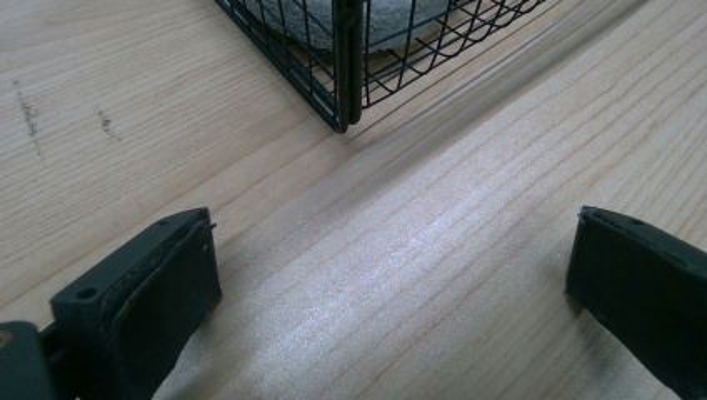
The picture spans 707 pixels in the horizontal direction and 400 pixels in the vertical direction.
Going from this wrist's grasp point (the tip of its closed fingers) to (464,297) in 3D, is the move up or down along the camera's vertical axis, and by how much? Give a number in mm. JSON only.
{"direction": "down", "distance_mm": 19}

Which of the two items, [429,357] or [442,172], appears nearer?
[429,357]

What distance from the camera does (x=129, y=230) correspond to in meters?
0.106

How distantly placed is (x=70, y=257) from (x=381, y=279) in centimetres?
8.9

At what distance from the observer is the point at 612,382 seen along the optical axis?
87 millimetres

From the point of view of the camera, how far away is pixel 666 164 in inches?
4.51

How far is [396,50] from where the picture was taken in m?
0.140

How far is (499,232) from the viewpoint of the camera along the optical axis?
0.344ft

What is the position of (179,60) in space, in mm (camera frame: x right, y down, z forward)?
(-67, -54, 138)

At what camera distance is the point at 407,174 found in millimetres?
114

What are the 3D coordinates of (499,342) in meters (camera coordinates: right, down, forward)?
(0.037, 0.036, 0.091)

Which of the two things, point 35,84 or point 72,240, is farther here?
point 35,84

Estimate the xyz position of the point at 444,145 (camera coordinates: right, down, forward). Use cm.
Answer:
(3.0, -1.8, 11.9)

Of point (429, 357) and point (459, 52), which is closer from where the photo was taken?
point (429, 357)

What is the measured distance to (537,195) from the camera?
11.0cm

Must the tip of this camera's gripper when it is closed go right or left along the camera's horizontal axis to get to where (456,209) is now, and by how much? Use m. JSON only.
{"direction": "right", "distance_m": 0.021}

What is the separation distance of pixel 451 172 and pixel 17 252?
130 mm

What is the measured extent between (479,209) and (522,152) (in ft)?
0.087

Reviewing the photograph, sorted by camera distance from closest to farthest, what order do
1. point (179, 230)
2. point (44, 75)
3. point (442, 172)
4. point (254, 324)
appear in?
point (179, 230), point (254, 324), point (442, 172), point (44, 75)

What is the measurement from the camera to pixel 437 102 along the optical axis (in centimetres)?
12.7

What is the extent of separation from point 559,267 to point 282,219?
8.0 centimetres

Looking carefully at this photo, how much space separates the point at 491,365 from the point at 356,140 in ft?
0.249

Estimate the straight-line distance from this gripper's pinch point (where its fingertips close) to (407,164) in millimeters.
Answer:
21

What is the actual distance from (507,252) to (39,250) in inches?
5.28

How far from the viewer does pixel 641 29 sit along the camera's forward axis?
0.469ft

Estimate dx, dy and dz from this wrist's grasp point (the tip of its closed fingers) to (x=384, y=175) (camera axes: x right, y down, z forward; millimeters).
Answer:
(0, -15, 1)

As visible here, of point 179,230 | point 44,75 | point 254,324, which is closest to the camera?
point 179,230
